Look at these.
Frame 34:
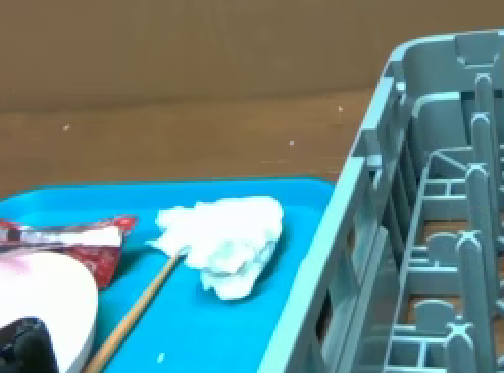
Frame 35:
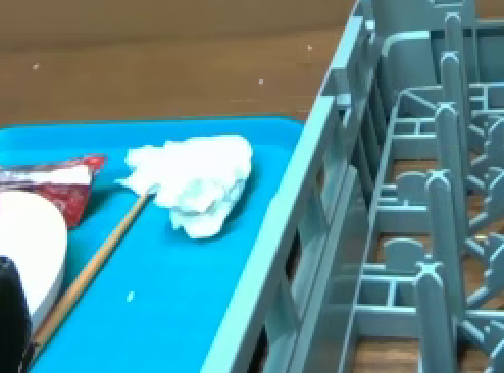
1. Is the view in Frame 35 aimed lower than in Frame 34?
yes
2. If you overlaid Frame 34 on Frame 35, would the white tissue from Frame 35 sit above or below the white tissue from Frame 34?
above
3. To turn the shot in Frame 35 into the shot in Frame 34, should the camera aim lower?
no
